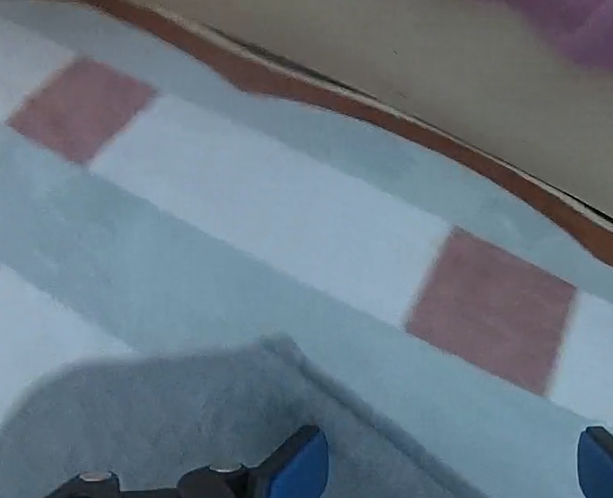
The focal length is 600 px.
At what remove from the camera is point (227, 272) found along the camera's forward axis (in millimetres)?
220

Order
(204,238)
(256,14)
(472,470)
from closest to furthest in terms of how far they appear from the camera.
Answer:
1. (472,470)
2. (204,238)
3. (256,14)

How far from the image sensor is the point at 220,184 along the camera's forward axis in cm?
24.7

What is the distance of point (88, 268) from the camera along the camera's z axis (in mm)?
212

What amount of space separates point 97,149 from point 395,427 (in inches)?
6.65

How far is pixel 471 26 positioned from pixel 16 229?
0.662 ft

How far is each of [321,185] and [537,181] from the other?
0.10 meters

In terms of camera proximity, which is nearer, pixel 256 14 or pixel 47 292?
pixel 47 292

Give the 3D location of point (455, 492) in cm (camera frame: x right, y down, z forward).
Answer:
(4.7, 7.9, 18.0)

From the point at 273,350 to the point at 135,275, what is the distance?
58 mm

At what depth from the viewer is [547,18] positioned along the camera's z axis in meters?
0.21

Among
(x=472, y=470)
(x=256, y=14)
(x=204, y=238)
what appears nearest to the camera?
(x=472, y=470)

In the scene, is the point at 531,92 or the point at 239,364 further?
the point at 531,92

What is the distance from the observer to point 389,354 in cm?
20.8

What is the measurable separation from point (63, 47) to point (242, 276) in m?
0.18

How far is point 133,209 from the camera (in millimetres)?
232

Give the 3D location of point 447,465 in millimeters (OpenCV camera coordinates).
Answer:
(45, 71, 186)

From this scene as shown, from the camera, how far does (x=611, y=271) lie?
244 millimetres

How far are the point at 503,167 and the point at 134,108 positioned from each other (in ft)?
0.57

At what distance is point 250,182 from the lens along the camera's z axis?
250 millimetres

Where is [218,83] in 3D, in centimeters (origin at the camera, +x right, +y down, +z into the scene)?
(-4.5, -8.0, 28.4)

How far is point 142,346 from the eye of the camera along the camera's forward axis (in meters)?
0.20

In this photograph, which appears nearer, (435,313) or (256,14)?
(435,313)
